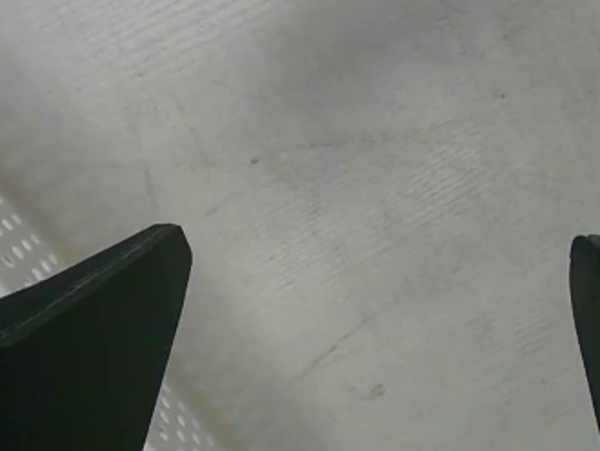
Input: The surface at (x=51, y=33) — depth (millimeters)? Just the number.
Output: 305
Input: The surface at (x=357, y=93) — depth (millimeters)? Just the number.
Output: 309
Input: The surface at (x=202, y=113) — depth (millimeters)? Just the number.
Output: 314
Input: The surface at (x=59, y=228) — depth (millimeters)? Just the number.
Output: 334
